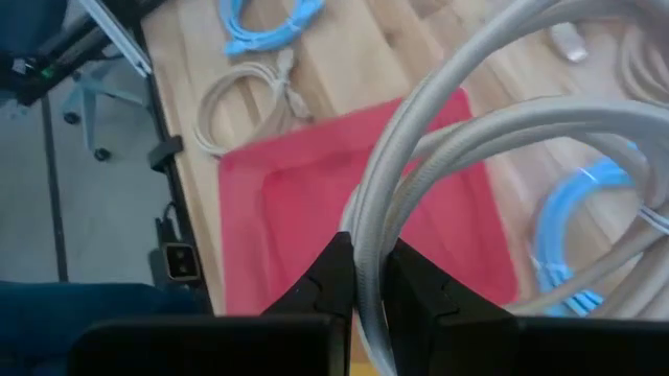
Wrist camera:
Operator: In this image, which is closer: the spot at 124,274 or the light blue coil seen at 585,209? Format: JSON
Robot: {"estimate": "light blue coil seen at 585,209"}
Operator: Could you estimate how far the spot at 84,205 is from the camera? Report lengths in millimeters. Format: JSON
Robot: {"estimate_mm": 1722}
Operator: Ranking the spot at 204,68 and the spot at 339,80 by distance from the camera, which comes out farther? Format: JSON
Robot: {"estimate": "spot at 204,68"}
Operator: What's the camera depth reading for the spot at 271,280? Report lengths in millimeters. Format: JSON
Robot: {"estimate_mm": 378}
